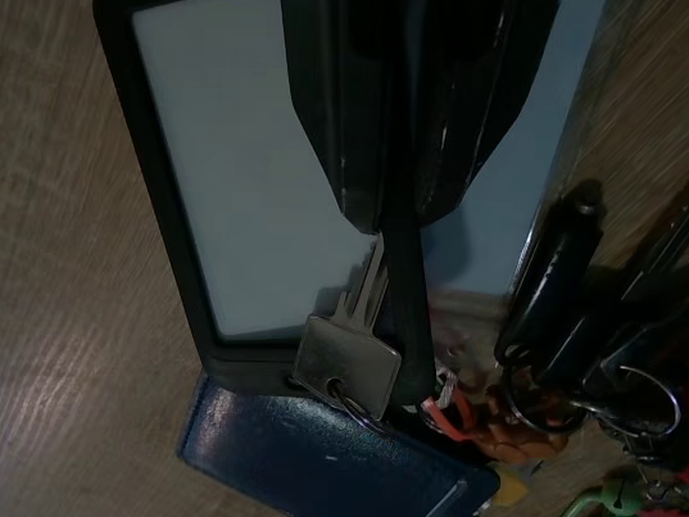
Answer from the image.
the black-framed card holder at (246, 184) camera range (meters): 0.12
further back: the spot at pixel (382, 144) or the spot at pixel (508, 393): spot at pixel (508, 393)
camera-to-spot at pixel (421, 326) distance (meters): 0.11
